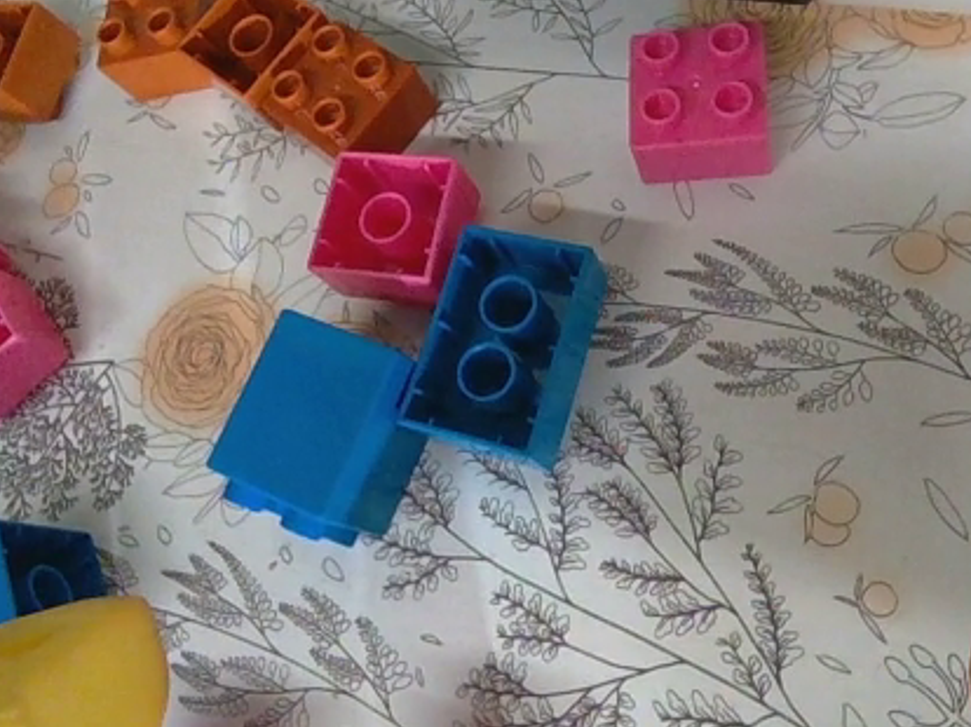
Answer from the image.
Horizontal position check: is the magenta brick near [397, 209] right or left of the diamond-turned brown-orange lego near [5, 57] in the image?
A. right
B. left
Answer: A
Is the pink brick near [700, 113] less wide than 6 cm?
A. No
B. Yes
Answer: B
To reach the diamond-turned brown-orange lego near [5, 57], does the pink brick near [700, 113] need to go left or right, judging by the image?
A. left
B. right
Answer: A
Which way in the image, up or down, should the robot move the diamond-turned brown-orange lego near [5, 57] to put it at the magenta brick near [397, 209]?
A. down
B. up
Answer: A
